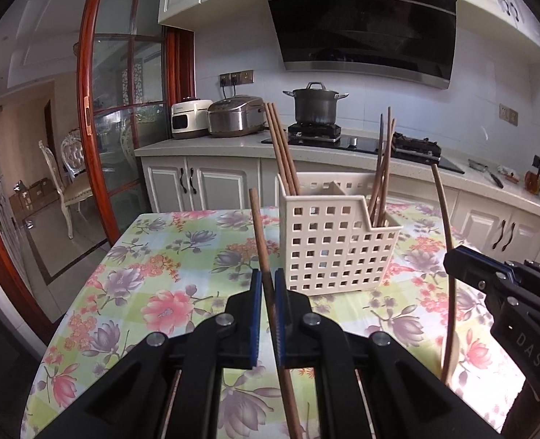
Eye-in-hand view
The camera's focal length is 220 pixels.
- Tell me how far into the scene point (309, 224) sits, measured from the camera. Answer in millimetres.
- 228 millimetres
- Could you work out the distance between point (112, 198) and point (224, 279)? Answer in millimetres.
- 1230 millimetres
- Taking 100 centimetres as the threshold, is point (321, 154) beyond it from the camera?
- No
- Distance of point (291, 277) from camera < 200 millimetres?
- No
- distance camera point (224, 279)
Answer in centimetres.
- 32.0 centimetres
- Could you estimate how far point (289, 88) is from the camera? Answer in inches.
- 45.5 inches
